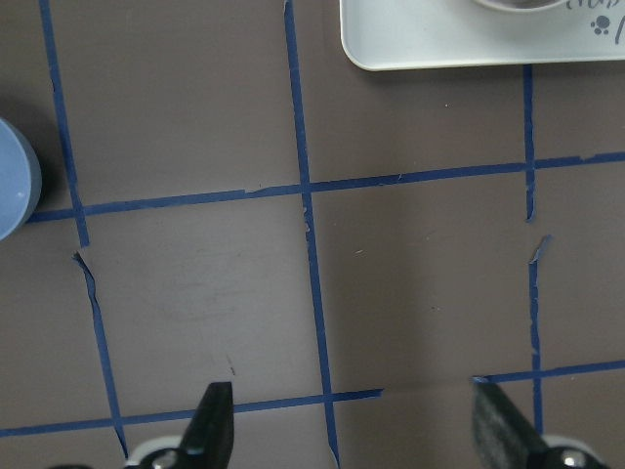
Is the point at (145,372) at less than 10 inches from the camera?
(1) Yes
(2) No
2
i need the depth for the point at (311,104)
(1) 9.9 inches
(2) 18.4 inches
2
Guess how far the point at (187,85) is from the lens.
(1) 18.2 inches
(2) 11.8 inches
1
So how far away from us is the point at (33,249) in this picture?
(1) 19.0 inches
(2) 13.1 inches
1
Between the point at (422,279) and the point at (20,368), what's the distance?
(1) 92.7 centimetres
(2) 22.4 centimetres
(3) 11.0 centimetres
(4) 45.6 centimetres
4
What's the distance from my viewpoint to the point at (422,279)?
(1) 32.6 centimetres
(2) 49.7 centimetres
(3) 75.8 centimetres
2
